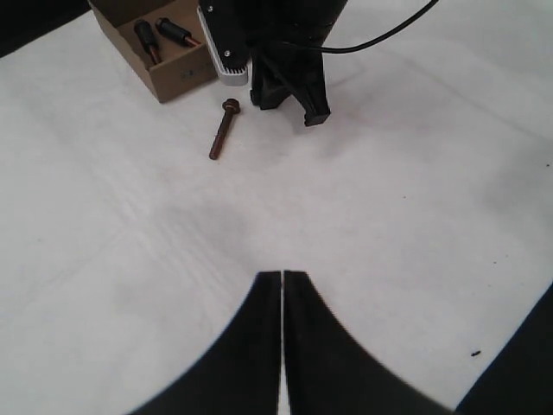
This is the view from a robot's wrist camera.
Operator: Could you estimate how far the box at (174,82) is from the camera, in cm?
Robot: 45.1 cm
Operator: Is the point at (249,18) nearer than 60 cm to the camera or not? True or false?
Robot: True
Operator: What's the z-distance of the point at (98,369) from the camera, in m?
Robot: 0.342 m
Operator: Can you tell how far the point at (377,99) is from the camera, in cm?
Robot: 46.9 cm
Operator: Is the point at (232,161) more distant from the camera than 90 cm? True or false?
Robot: False
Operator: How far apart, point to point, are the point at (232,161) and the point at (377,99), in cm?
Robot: 17.4 cm
